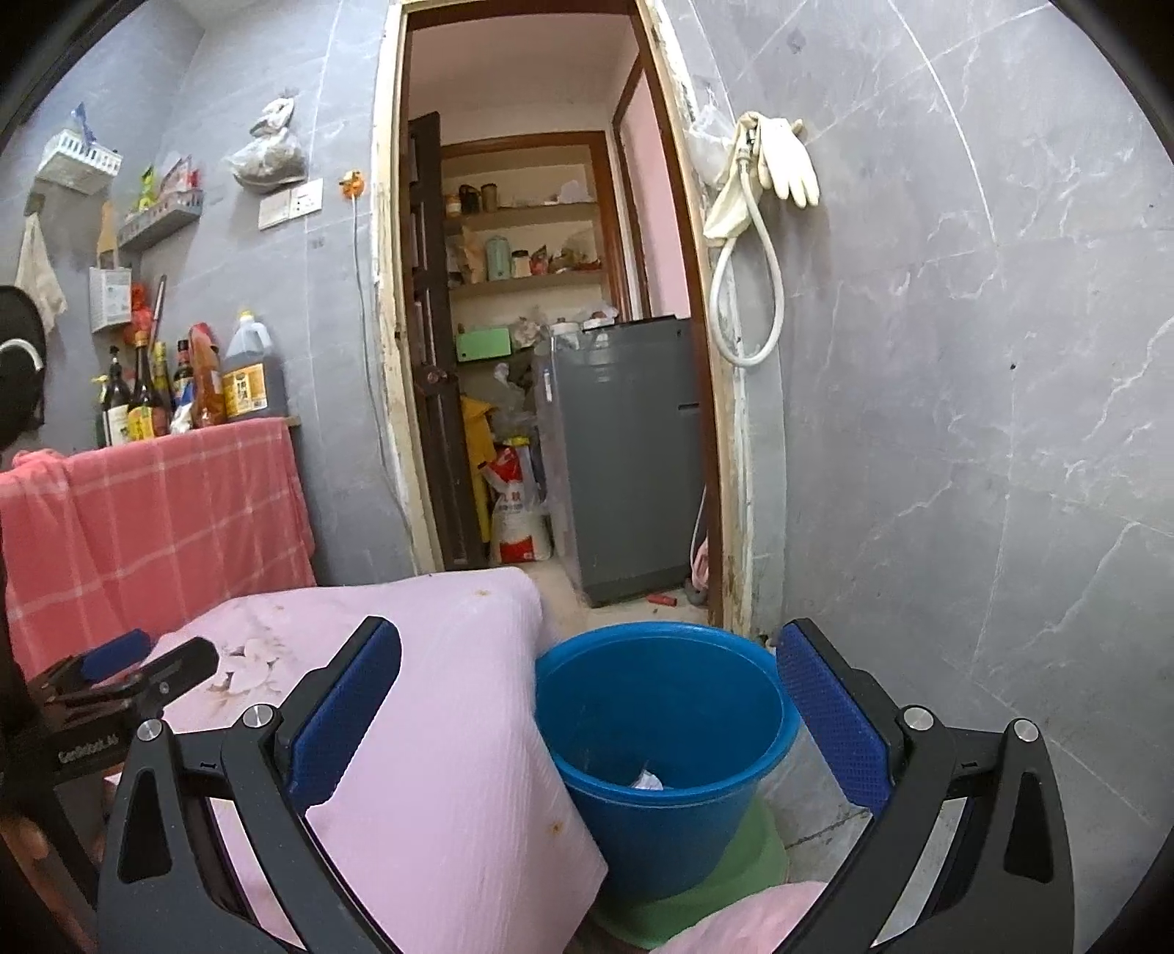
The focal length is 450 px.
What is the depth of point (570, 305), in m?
2.118
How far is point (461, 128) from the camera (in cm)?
171.4
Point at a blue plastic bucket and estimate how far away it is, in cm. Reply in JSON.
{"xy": [665, 740], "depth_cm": 52.8}
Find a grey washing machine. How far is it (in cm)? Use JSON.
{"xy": [632, 448], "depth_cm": 131.9}
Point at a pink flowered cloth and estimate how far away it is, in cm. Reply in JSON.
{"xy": [431, 732], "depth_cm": 24.5}
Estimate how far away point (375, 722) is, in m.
0.251
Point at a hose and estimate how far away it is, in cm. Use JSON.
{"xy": [775, 271], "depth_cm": 75.8}
